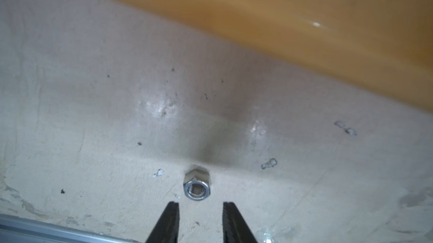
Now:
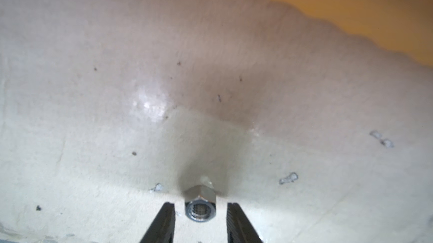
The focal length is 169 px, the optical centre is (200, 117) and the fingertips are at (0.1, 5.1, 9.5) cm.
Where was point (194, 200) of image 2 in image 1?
[190, 181]
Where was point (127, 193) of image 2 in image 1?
[134, 177]
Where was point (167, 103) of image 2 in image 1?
[164, 102]
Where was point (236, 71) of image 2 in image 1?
[218, 75]
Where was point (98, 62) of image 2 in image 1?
[110, 70]
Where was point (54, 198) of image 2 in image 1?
[75, 183]
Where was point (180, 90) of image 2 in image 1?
[174, 91]
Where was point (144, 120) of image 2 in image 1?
[147, 115]
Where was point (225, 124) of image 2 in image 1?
[212, 117]
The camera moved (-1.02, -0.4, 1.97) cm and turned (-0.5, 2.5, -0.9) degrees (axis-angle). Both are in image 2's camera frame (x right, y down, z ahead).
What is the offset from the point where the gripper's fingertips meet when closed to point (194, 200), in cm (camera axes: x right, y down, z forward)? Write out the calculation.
Same point in image 1: (190, 181)
Lens distortion: small
Without the rotation = (190, 181) rotated by (0.5, -2.5, 0.9) degrees = (182, 179)
Disparity in y = 179 − 200 = -21 px
Pixels from centre = 179 − 117 = 62 px
Depth = (focal length × move down − pixels from centre × move ahead) / disparity = (169 × (-0.4) − 62 × 1.97) / (-21) = (-67.6 − 122.14) / (-21) = -189.74 / (-21) = 9.0 cm
Right of the camera ≈ -0.3 cm
Down from the camera ≈ 4.1 cm
Offset = (right, down, depth) − fingertips = (-0.3, 4.1, 9.0) − (0.1, 5.1, 9.5) = (-0.4, -1.0, -0.5) cm
Is that point where the fingertips would close? maybe
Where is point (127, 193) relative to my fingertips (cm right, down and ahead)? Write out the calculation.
Same point in image 1: (134, 177)
Lens distortion: small
Without the rotation = (134, 177) rotated by (0.5, -2.5, 0.9) degrees = (125, 175)
Disparity in y = 175 − 193 = -18 px
Pixels from centre = 175 − 117 = 58 px
Depth = (focal length × move down − pixels from centre × move ahead) / disparity = (169 × (-0.4) − 58 × 1.97) / (-18) = (-67.6 − 114.26) / (-18) = -181.86 / (-18) = 10.1 cm
Right of the camera ≈ -4.4 cm
Down from the camera ≈ 4.2 cm
Offset = (right, down, depth) − fingertips = (-4.4, 4.2, 10.1) − (0.1, 5.1, 9.5) = (-4.5, -0.9, 0.6) cm
Is that point where the fingertips would close? maybe
